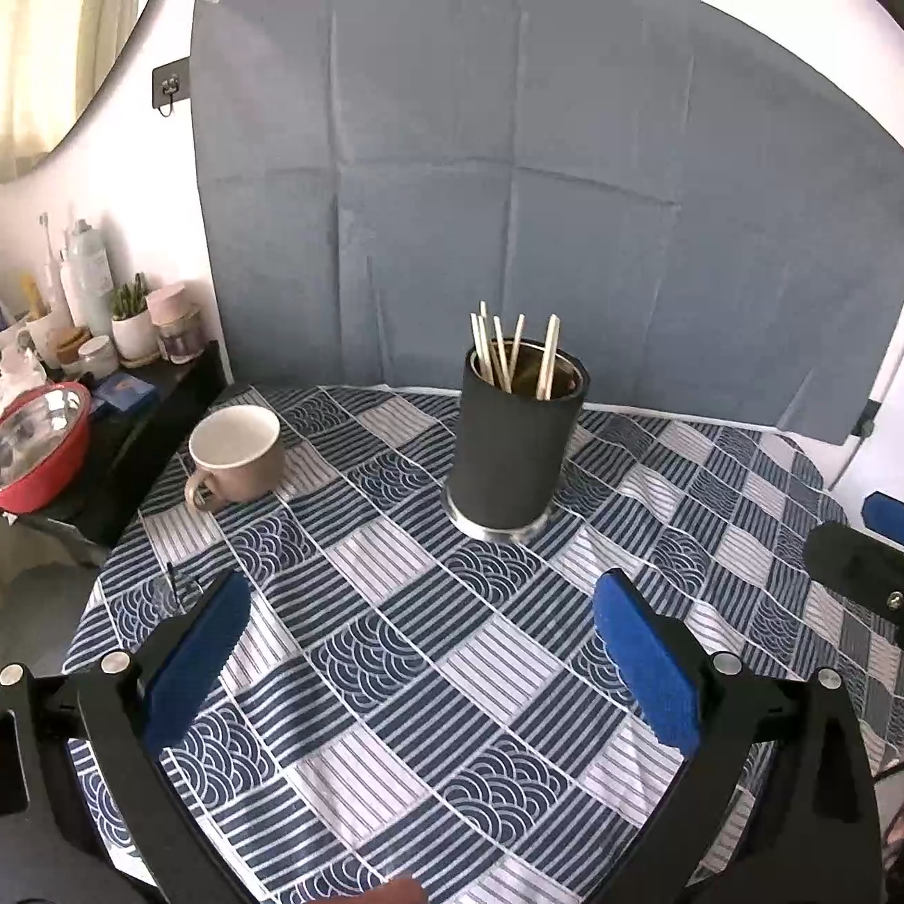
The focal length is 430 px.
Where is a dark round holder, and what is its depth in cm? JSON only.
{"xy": [511, 437], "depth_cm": 33.4}
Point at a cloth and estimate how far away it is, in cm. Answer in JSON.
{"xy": [418, 704], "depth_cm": 28.5}
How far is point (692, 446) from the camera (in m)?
0.537
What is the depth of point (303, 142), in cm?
37.9
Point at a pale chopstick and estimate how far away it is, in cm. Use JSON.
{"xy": [503, 365], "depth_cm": 37.4}
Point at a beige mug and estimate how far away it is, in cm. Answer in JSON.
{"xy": [245, 475], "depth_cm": 38.6}
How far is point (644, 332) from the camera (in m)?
0.496
